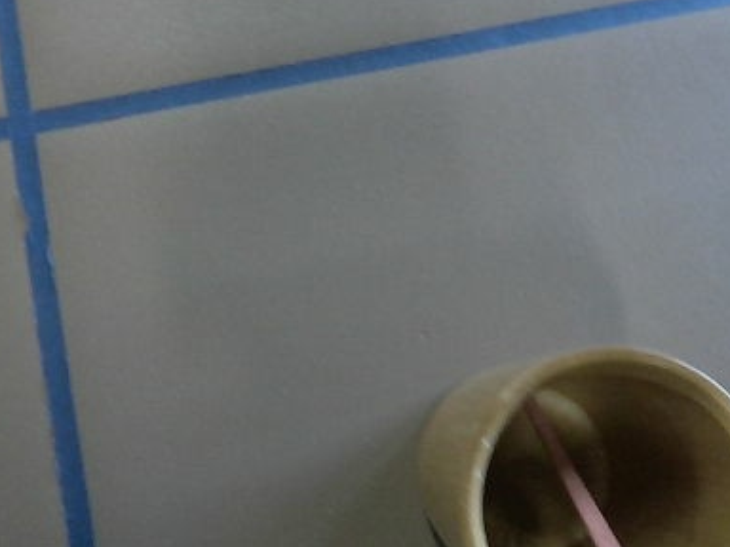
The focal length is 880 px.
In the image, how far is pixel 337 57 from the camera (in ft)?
1.229

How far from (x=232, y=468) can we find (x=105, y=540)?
55 millimetres

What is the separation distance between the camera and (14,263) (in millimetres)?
360

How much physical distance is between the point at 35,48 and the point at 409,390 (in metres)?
0.211

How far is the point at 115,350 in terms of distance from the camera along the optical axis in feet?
1.169

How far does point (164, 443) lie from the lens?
352mm

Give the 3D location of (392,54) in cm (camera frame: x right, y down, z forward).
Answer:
(1.2, -9.5, 37.5)

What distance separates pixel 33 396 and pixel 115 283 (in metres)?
0.053

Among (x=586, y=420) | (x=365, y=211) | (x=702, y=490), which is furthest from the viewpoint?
(x=365, y=211)

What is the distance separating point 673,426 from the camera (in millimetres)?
272

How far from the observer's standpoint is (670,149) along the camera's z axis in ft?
1.220

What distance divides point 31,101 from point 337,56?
12.8 centimetres

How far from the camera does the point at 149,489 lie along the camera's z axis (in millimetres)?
349

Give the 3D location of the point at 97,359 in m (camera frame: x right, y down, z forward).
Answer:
(-0.106, 0.034, 0.355)

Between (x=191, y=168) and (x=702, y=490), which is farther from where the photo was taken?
(x=191, y=168)

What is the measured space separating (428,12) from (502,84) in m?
0.045

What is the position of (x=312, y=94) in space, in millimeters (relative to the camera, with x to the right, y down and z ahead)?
(-22, -76, 372)

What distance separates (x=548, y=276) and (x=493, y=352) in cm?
3.9

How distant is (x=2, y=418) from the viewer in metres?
0.352

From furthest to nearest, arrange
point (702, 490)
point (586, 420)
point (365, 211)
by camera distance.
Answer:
1. point (365, 211)
2. point (586, 420)
3. point (702, 490)

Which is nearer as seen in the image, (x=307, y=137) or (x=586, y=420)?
(x=586, y=420)

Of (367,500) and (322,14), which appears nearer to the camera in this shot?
(367,500)

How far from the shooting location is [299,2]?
37.7cm
